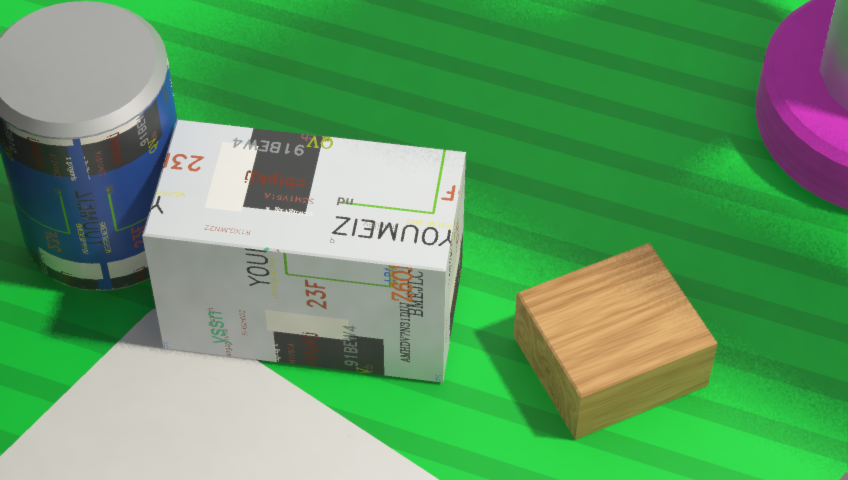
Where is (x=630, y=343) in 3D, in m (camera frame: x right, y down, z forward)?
(0.084, 0.042, 0.760)

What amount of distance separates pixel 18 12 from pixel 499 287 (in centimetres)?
28.4

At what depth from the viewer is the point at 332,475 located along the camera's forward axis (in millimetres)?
759

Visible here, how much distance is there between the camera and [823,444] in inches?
30.33

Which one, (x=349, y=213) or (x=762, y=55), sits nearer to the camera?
(x=349, y=213)

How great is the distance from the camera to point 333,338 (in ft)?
2.53

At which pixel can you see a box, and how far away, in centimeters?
[307,249], 72.8 centimeters

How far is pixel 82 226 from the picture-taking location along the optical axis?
77.4 centimetres

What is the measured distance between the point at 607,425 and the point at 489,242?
0.11 metres

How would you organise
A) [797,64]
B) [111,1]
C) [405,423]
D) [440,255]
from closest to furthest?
1. [440,255]
2. [405,423]
3. [797,64]
4. [111,1]

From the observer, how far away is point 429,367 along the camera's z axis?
0.78 meters

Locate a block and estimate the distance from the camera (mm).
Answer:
(613, 340), 761 mm

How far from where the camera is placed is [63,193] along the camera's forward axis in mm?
758

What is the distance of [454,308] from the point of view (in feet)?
2.64

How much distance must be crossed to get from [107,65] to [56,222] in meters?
0.07

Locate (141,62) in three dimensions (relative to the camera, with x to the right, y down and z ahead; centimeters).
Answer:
(-11.3, -7.1, 74.8)

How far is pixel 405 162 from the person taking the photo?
0.76m

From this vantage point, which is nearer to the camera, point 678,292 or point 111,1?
point 678,292

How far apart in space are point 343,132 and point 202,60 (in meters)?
0.08
